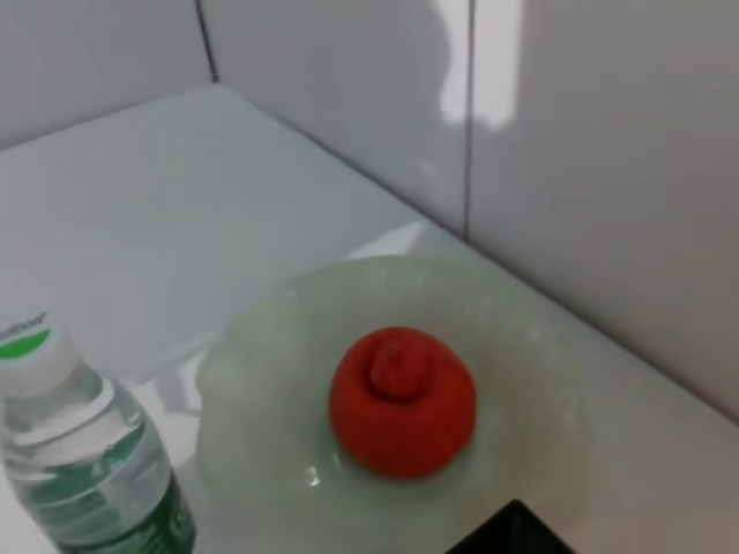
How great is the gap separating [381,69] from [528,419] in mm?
294

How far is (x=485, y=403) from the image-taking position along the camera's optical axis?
1.438 ft

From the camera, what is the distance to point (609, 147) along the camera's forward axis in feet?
1.361

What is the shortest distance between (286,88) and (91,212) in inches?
8.51

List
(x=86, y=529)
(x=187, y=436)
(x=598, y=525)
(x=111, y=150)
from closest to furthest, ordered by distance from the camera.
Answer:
(x=86, y=529) < (x=598, y=525) < (x=187, y=436) < (x=111, y=150)

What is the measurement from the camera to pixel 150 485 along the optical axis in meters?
0.305

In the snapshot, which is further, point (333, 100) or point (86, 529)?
point (333, 100)

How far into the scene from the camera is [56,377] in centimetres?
26.4

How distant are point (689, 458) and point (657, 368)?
2.84 inches

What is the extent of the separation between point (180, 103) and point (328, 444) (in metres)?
0.512

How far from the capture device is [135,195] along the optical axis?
25.59 inches

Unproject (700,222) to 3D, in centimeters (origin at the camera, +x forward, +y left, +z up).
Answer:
(38.8, -17.8, 3.1)

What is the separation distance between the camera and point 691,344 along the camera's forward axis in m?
0.437

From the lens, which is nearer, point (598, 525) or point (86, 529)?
point (86, 529)

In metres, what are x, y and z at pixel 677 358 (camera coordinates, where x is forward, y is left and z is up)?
(0.449, -0.191, -0.051)

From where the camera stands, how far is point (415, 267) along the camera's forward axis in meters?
0.476

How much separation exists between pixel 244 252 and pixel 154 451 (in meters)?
0.288

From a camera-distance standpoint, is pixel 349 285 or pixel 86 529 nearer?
pixel 86 529

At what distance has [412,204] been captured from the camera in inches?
24.15

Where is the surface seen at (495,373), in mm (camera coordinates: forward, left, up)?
(453, -77, -61)

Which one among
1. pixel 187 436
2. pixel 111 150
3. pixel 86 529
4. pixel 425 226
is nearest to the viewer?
pixel 86 529

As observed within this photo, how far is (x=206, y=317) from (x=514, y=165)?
249 mm

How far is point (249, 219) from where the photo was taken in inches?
24.16
